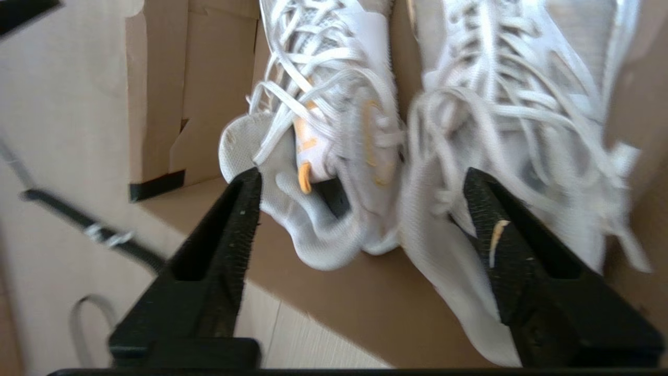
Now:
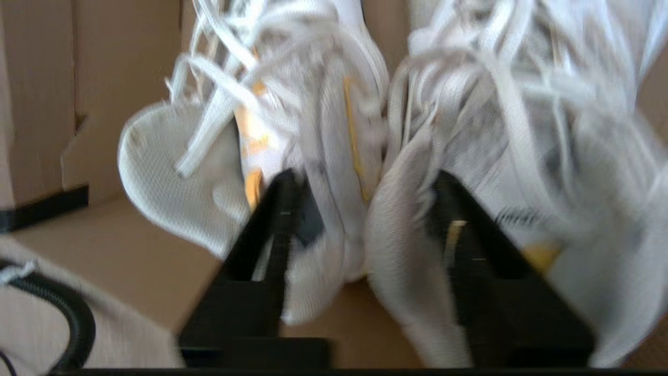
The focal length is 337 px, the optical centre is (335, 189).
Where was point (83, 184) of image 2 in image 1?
[181, 169]
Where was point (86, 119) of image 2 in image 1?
[188, 122]
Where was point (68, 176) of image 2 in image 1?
[173, 163]
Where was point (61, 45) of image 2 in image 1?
[177, 71]
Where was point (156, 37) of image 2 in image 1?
[237, 61]
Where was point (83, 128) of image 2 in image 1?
[185, 128]
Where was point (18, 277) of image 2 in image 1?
[121, 242]
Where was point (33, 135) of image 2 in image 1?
[156, 133]
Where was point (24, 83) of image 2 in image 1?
[155, 98]
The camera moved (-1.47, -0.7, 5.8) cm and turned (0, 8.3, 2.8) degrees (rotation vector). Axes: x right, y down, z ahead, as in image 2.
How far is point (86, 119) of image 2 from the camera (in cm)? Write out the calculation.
Same point in image 1: (188, 122)
Lens distortion: small
Corrected for the turn = (188, 122) rotated by (0, -8.3, -2.8) degrees = (122, 126)
Shift in x = 122 - 86 = 36 px
Pixels from centre = 122 - 335 = -213 px
Depth = (focal length × move right - pixels from centre × move ahead) / shift = (337 × (-1.47) - (-213) × 5.8) / 36 = (-495.39 - (-1235.4)) / 36 = 740.01 / 36 = 20.6 cm
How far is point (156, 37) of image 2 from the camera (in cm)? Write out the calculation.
Same point in image 1: (237, 61)
Lens distortion: small
Corrected for the turn = (237, 61) rotated by (0, -8.3, -2.8) degrees = (175, 60)
Shift in y = 60 - 37 = 23 px
Pixels from centre = 60 - 189 = -129 px
Depth = (focal length × move down - pixels from centre × move ahead) / shift = (337 × (-0.7) - (-129) × 5.8) / 23 = (-235.9 - (-748.2)) / 23 = 512.3 / 23 = 22.3 cm
